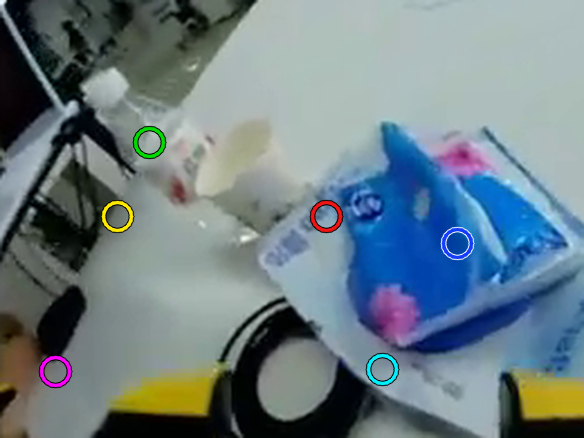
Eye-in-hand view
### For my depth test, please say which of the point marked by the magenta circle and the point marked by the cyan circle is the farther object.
The point marked by the magenta circle.

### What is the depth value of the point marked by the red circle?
Around 30.3 cm.

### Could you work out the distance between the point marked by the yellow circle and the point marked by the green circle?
Around 35.9 cm.

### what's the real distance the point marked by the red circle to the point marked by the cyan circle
Around 11.9 cm.

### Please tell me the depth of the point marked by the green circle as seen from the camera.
Around 33.2 cm.

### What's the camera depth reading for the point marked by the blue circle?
Around 20.9 cm.

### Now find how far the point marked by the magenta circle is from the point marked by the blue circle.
Around 52.0 cm.

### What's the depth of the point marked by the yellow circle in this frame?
Around 65.4 cm.

